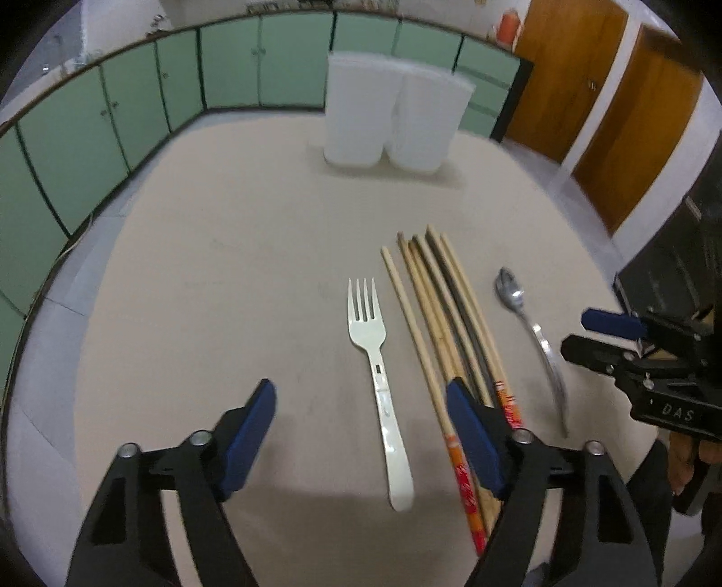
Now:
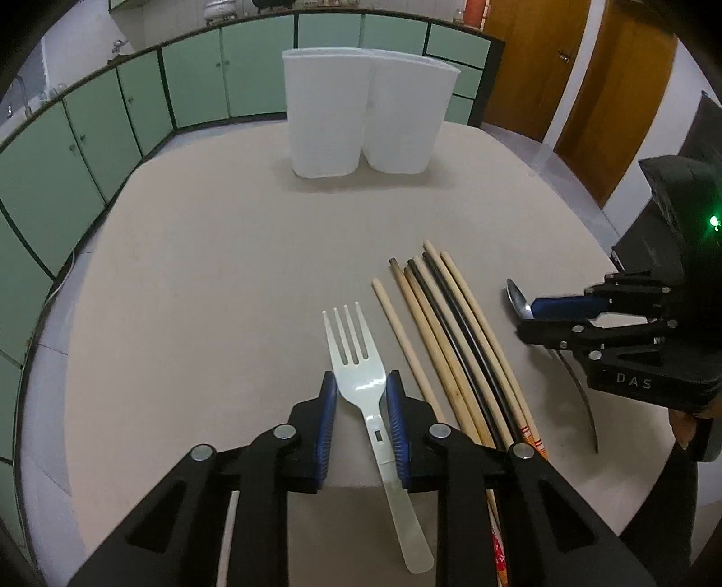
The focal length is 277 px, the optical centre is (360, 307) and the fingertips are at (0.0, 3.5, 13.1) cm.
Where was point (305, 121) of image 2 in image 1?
[340, 117]
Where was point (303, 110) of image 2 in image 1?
[339, 108]
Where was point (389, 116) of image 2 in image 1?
[411, 121]
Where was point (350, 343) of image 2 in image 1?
[363, 306]
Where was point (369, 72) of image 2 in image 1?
[399, 84]
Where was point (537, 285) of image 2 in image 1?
[524, 278]
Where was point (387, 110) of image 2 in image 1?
[410, 116]
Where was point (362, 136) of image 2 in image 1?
[386, 135]
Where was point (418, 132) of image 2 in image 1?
[432, 137]
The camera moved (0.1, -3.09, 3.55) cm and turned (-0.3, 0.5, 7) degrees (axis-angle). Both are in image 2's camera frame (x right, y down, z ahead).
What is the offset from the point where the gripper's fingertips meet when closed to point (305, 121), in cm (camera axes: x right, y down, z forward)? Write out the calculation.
In image 1: (340, 117)
Lens distortion: too large to triangulate
Estimated depth ≈ 18.7 cm
Right of the camera ≈ -4.5 cm
Down from the camera ≈ -15.2 cm
Offset = (right, down, depth) - fingertips = (-4.5, -15.2, 18.7) - (0.0, 3.5, 13.1) = (-4.5, -18.7, 5.6) cm
Between the fingers? no
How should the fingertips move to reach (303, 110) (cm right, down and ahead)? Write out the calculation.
In image 1: (339, 108)
Lens distortion: too large to triangulate
Estimated depth ≈ 17.7 cm
Right of the camera ≈ -4.6 cm
Down from the camera ≈ -15.7 cm
Offset = (right, down, depth) - fingertips = (-4.6, -15.7, 17.7) - (0.0, 3.5, 13.1) = (-4.6, -19.2, 4.6) cm
Between the fingers? no
